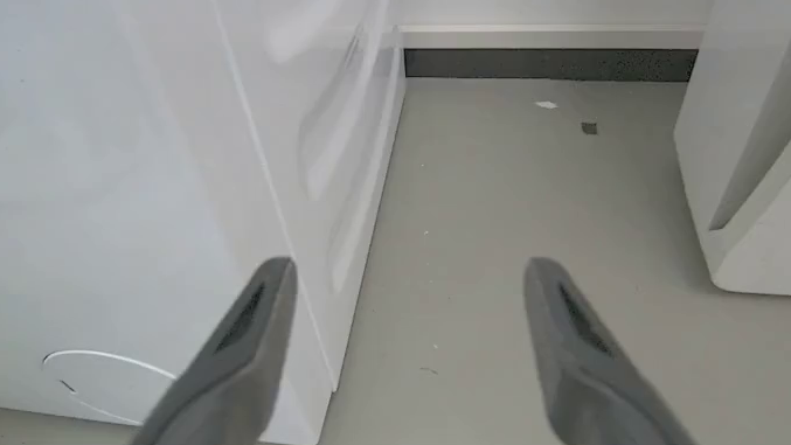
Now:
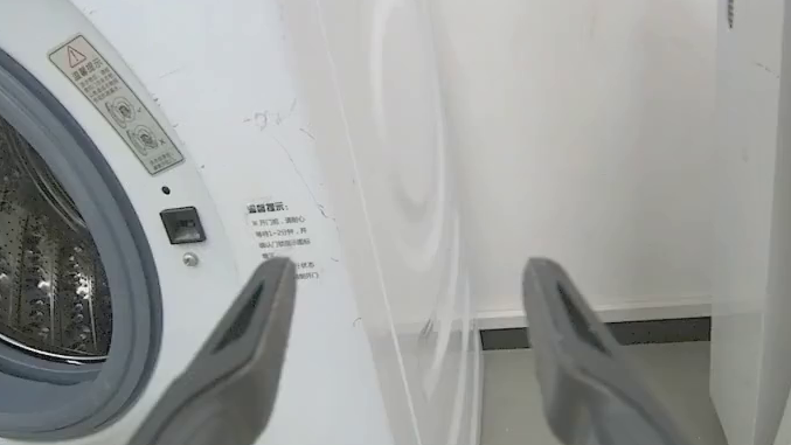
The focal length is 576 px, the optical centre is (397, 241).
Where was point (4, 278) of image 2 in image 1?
out of view
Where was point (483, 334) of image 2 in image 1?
[409, 55]
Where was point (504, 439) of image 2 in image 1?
[417, 175]
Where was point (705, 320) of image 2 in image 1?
[689, 53]
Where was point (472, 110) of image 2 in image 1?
out of view
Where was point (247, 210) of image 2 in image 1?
out of view
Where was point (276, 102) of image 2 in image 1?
out of view
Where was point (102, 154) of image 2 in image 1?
out of view
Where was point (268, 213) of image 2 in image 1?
out of view
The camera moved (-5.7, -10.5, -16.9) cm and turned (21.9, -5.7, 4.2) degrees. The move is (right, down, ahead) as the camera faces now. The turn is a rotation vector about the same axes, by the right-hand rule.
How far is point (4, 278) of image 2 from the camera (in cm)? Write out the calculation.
Same point in image 1: out of view, so can't triangulate
Depth by eye ~ 59.1 cm
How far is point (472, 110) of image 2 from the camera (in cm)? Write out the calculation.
Same point in image 1: out of view, so can't triangulate
Depth by eye ~ 77.3 cm
